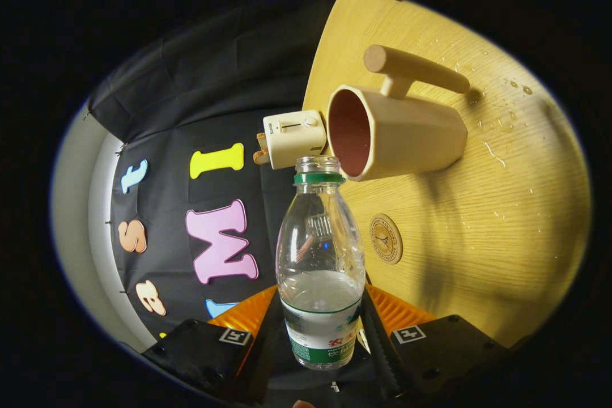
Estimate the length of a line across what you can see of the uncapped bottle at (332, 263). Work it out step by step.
Physical span ≈ 5.6 cm
Edges: (276, 263), (364, 263)
Span in the image = 364 − 276 = 88 px
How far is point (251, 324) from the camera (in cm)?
8.1
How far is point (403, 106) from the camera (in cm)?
10.7
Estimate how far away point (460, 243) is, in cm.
17.6
